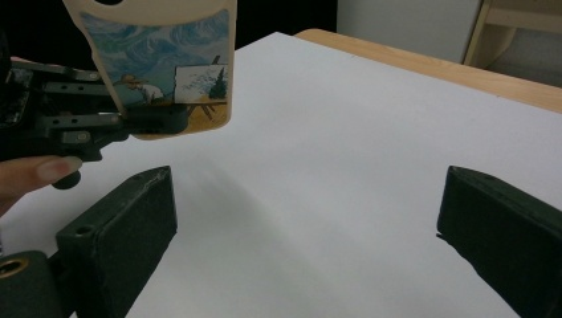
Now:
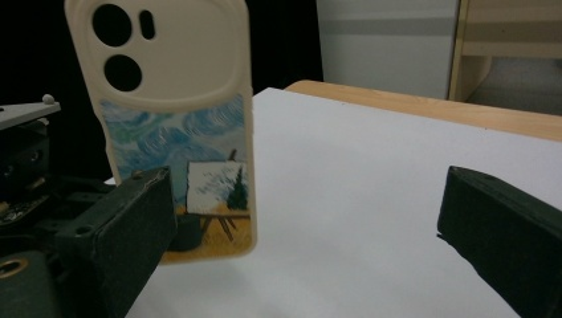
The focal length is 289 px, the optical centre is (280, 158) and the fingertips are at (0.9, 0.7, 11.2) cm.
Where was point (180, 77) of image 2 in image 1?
out of view
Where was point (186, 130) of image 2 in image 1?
[173, 41]
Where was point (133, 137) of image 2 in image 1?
[120, 47]
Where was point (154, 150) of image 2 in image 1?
[142, 58]
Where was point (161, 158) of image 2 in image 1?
[149, 64]
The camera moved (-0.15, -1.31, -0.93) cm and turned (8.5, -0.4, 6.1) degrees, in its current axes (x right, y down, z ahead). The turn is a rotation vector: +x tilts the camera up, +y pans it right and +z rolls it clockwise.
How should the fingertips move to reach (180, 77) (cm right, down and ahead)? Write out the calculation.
Same point in image 1: out of view, so can't triangulate
Depth by eye ≈ 14.0 cm
Right of the camera = (x - centre x) * depth / focal length = (180 - 280) * 14.0 / 289 = -4.8 cm
Down from the camera = (y - centre y) * depth / focal length = (77 - 158) * 14.0 / 289 = -3.9 cm
From the fingertips = (right, down, depth) - fingertips = (-4.8, -3.9, 14.0) - (0.9, 0.7, 11.2) = (-5.7, -4.6, 2.8) cm
Between the fingers? no
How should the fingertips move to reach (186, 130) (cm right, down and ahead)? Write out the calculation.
Same point in image 1: (173, 41)
Lens distortion: small
With the camera's turn undone = (173, 41) rotated by (-8.5, 0.4, -6.1) degrees = (171, 100)
Disparity in y = 100 - 130 = -30 px
Pixels from centre = 100 - 158 = -58 px
Depth = (focal length * move down - pixels from centre * move ahead) / disparity = (289 * (-1.31) - (-58) * (-0.93)) / (-30) = (-378.59 - 53.94) / (-30) = -432.53 / (-30) = 14.4 cm
Right of the camera = (x - centre x) * depth / focal length = (186 - 280) * 14.4 / 289 = -4.7 cm
Down from the camera = (y - centre y) * depth / focal length = (130 - 158) * 14.4 / 289 = -1.4 cm
From the fingertips = (right, down, depth) - fingertips = (-4.7, -1.4, 14.4) - (0.9, 0.7, 11.2) = (-5.6, -2.1, 3.2) cm
Between the fingers? no
